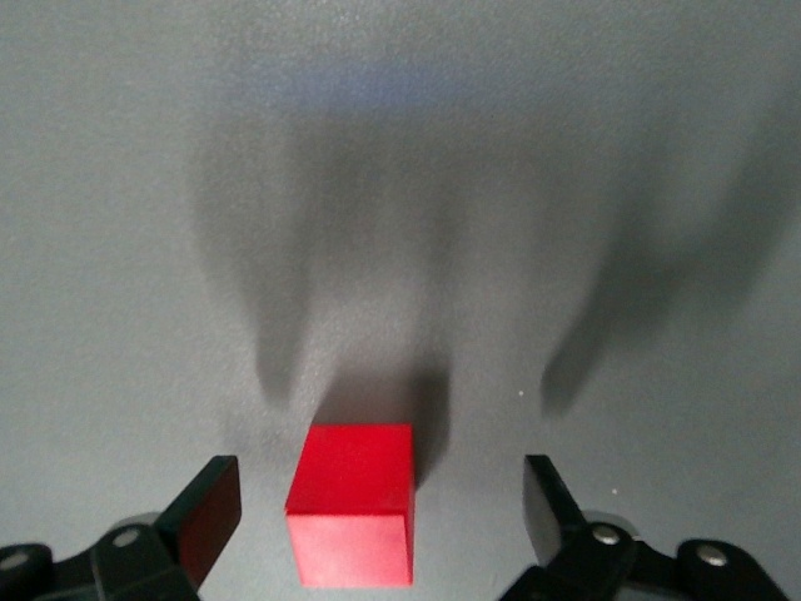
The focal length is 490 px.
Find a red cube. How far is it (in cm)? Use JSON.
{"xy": [352, 493], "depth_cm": 13.9}
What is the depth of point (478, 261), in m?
0.136
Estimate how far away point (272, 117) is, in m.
0.121
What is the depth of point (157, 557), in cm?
9.6
